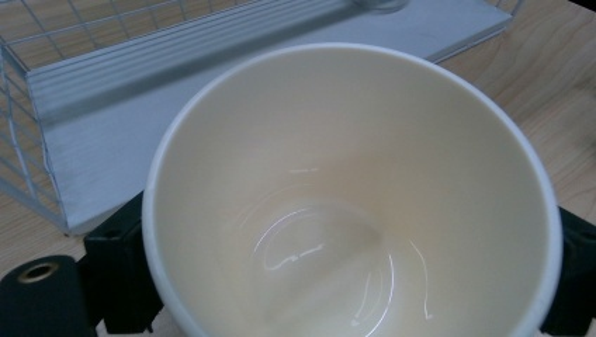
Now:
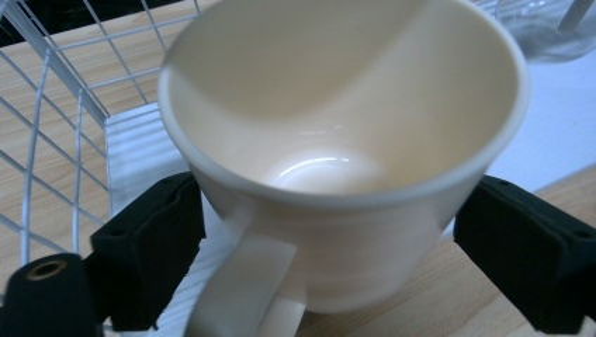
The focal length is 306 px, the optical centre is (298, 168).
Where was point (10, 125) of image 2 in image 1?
out of view
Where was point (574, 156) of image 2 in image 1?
hidden
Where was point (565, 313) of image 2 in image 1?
on the gripper
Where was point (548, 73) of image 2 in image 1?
[377, 21]
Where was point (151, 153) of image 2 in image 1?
[71, 86]
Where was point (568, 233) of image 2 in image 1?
on the gripper
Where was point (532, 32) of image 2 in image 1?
out of view
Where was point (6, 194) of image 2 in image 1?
out of view
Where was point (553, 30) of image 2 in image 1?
out of view
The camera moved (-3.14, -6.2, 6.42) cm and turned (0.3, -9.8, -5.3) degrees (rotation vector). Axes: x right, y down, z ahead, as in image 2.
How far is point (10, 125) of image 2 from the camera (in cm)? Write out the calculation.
Same point in image 1: out of view, so can't triangulate
Estimated depth ~ 21.7 cm
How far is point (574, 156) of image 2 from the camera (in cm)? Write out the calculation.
Same point in image 1: hidden, so can't triangulate
Estimated depth ~ 16.0 cm
